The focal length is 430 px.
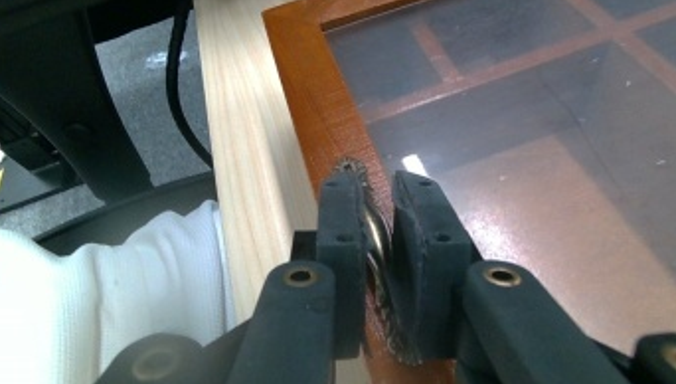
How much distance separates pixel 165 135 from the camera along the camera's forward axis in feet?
4.306

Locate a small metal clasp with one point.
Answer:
[376, 238]

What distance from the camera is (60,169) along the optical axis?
1302mm

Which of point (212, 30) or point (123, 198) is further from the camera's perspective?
point (123, 198)

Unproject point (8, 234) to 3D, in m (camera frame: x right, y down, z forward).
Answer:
(-0.221, 0.028, 0.287)

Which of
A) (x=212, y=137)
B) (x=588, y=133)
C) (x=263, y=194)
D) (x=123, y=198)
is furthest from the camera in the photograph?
(x=123, y=198)

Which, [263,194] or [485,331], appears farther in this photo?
[263,194]

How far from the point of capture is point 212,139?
25.8cm

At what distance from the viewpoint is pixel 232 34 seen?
0.317 metres

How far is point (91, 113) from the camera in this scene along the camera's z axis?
1.273 ft

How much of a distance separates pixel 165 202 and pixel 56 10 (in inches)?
7.55

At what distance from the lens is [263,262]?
203 millimetres

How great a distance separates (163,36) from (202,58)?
152.7 centimetres

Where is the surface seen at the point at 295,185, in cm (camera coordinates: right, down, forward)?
(-2.2, -0.4, 22.5)

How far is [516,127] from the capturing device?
17.8cm

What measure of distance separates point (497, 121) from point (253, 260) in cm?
12.6

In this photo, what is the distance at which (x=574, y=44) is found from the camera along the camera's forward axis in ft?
0.647

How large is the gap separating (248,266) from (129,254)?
149 millimetres
